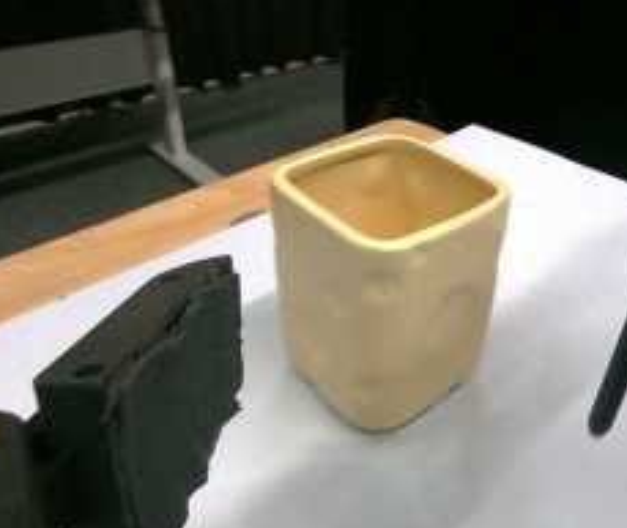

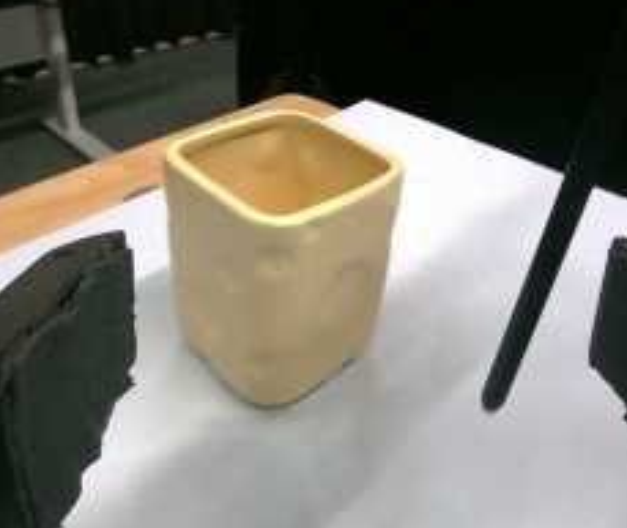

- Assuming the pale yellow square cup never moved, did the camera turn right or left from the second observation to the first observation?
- Left
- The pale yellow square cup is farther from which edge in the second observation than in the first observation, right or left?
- Right
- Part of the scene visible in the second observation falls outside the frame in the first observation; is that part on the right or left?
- Right
